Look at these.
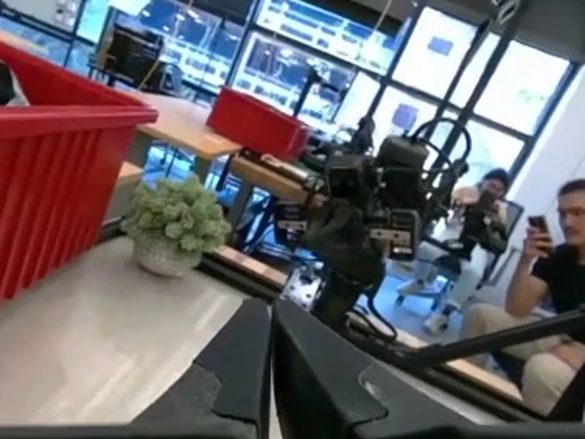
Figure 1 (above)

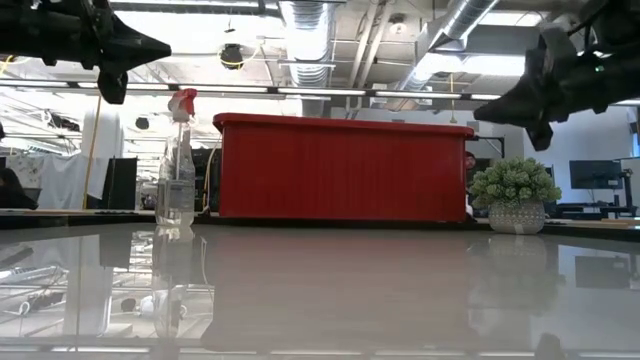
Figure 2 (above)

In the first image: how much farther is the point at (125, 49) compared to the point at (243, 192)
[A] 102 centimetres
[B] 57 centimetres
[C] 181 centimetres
[C] 181 centimetres
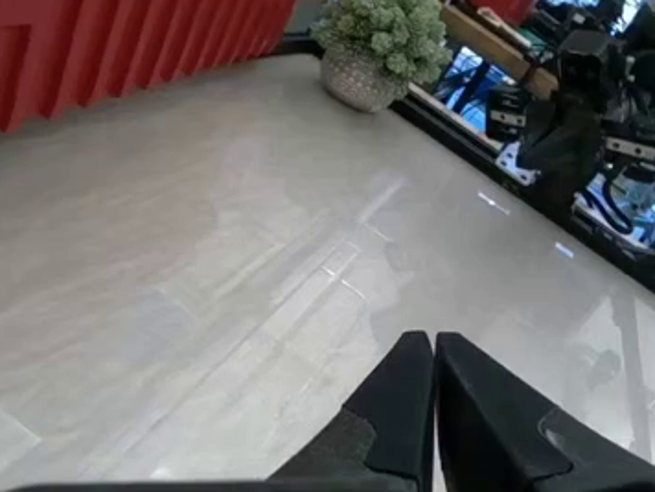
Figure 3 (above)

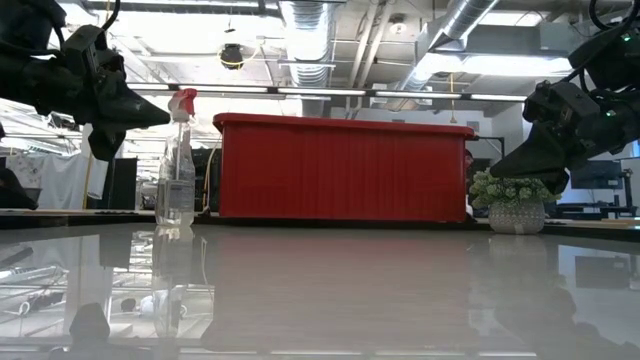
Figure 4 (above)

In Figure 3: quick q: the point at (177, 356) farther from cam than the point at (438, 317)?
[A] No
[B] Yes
[A] No
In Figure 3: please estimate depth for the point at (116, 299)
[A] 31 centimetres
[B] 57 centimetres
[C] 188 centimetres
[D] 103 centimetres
[A] 31 centimetres
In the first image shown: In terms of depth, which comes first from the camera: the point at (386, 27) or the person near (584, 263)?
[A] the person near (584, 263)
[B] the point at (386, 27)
[A] the person near (584, 263)
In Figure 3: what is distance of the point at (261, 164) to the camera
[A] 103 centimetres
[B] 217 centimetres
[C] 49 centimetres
[C] 49 centimetres
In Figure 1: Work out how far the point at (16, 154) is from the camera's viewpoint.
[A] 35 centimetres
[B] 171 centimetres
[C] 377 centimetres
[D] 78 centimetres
[A] 35 centimetres
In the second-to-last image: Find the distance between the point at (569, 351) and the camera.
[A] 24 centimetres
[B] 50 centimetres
[B] 50 centimetres
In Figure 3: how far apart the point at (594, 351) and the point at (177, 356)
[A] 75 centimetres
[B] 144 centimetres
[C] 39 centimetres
[C] 39 centimetres
